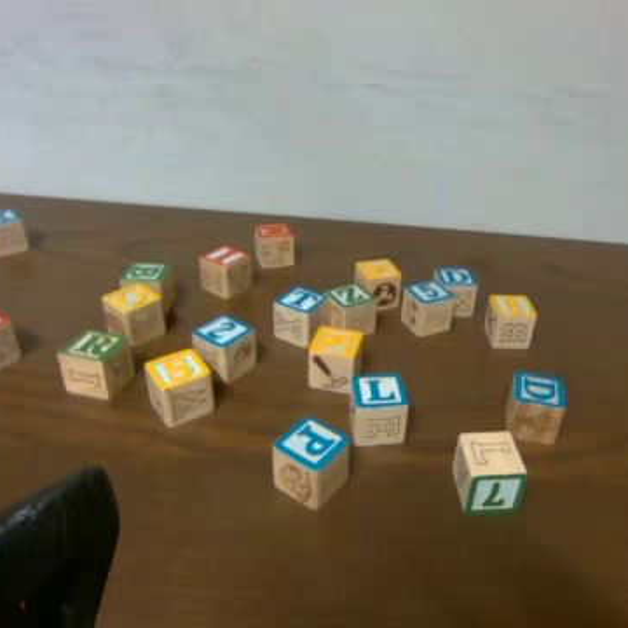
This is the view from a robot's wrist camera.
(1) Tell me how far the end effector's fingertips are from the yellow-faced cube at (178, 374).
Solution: 26.7 centimeters
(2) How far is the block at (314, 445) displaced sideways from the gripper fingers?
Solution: 4.2 centimeters to the left
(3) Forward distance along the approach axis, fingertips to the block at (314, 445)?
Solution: 16.0 centimeters
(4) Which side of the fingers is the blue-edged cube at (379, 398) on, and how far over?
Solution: 1.1 centimeters to the left
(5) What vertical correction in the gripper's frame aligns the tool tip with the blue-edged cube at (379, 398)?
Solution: 10.8 centimeters down
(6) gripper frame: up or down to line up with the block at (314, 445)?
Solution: down
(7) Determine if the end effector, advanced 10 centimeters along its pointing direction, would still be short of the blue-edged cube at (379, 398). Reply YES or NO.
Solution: YES
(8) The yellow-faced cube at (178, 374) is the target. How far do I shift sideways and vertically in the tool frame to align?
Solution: 12.8 centimeters to the left / 9.9 centimeters down
